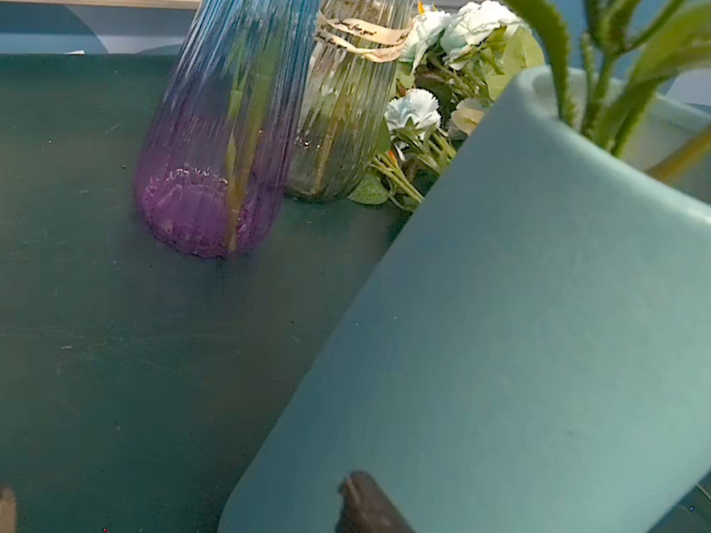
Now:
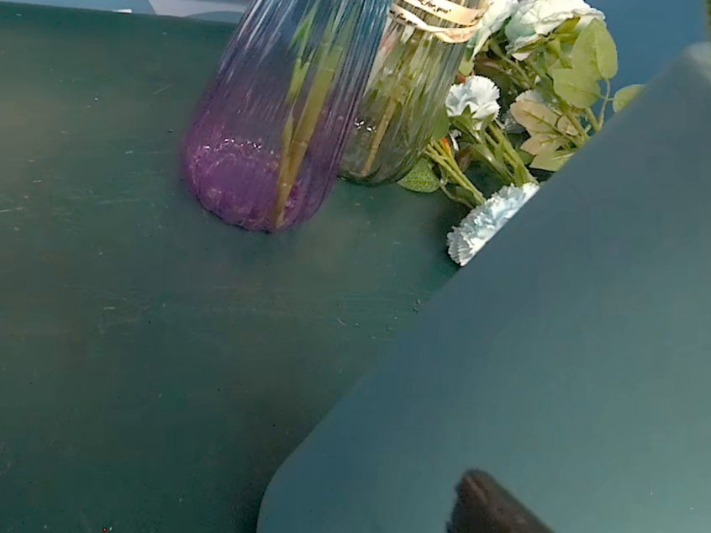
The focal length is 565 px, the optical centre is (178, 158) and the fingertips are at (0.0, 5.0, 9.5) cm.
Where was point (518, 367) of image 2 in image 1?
[402, 370]
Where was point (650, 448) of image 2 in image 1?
[509, 433]
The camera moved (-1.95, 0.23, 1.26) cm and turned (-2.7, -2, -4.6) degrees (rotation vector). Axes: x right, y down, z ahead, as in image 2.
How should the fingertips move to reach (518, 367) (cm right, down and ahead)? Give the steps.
In image 1: (402, 370)
Lens distortion: small
Without the rotation = (402, 370) rotated by (2.7, 2, 4.6) degrees = (404, 361)
Shift in x = 404 − 518 = -114 px
Pixels from centre = 404 − 178 = 226 px
Depth = (focal length × move right − pixels from centre × move ahead) / shift = (565 × (-1.95) − 226 × 1.26) / (-114) = (-1101.75 − 284.76) / (-114) = -1386.51 / (-114) = 12.2 cm
Right of the camera ≈ 7.4 cm
Down from the camera ≈ 4.2 cm
From the fingertips = (right, down, depth) − fingertips = (7.4, 4.2, 12.2) − (0.0, 5.0, 9.5) = (7.4, -0.8, 2.7) cm
Between the fingers? no
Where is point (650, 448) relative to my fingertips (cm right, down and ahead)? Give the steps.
In image 1: (509, 433)
Lens distortion: small
Without the rotation = (509, 433) rotated by (2.7, 2, 4.6) degrees = (506, 432)
Shift in x = 506 − 650 = -144 px
Pixels from centre = 506 − 178 = 328 px
Depth = (focal length × move right − pixels from centre × move ahead) / shift = (565 × (-1.95) − 328 × 1.26) / (-144) = (-1101.75 − 413.28) / (-144) = -1515.03 / (-144) = 10.5 cm
Right of the camera ≈ 8.8 cm
Down from the camera ≈ 5.0 cm
From the fingertips = (right, down, depth) − fingertips = (8.8, 5.0, 10.5) − (0.0, 5.0, 9.5) = (8.8, 0.0, 1.0) cm
Between the fingers? no
